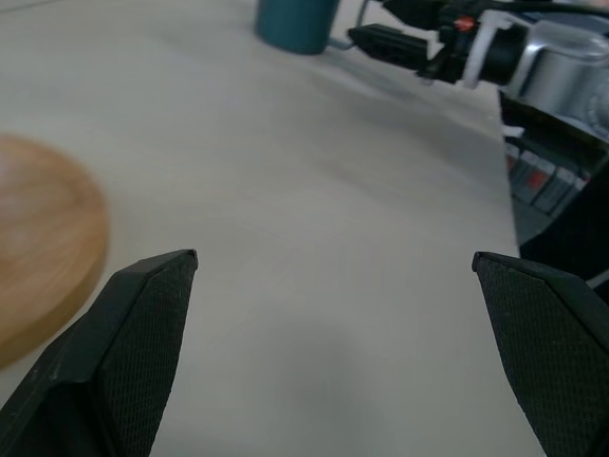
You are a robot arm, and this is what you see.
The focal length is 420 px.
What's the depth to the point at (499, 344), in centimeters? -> roughly 9.2cm
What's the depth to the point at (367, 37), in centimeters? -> roughly 36.8cm
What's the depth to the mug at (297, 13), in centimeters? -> roughly 36.6cm
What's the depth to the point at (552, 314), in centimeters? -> roughly 7.3cm
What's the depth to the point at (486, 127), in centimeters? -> roughly 38.4cm
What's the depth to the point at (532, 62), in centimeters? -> roughly 31.5cm
